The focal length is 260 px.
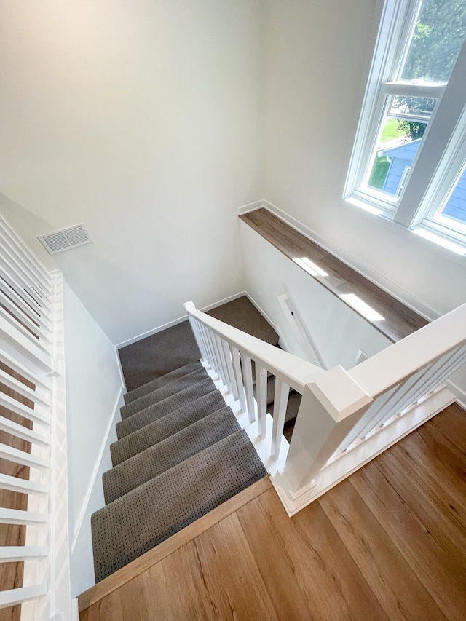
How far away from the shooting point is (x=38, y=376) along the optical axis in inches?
49.5

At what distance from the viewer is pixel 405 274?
1.57 meters

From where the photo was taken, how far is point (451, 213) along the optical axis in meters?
1.32

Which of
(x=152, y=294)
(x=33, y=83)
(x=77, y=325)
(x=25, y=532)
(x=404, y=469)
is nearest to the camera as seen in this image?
(x=25, y=532)

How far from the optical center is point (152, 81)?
68.2 inches

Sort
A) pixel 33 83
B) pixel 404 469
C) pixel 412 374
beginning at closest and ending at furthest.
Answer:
1. pixel 412 374
2. pixel 404 469
3. pixel 33 83

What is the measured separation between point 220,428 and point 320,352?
1.14 m

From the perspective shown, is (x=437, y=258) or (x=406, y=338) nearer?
(x=406, y=338)

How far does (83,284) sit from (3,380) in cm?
160

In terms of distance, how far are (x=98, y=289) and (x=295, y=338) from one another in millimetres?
1940

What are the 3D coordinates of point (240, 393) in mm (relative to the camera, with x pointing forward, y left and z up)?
(1360, -40, -435)

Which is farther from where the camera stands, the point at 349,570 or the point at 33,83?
the point at 33,83

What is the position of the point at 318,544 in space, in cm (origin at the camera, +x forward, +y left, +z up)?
(103, -34, -93)

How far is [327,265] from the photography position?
1971 millimetres

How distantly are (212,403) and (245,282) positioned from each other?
1.88 m

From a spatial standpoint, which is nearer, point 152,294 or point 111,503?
point 111,503

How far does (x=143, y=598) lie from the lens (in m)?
0.97

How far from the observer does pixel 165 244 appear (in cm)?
253

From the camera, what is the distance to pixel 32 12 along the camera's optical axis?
1353 millimetres

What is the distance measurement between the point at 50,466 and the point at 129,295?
72.0 inches

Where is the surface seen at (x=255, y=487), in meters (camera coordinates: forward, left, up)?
(1.16, -0.10, -0.79)

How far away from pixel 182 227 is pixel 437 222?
77.2 inches

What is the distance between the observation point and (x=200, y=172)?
227cm
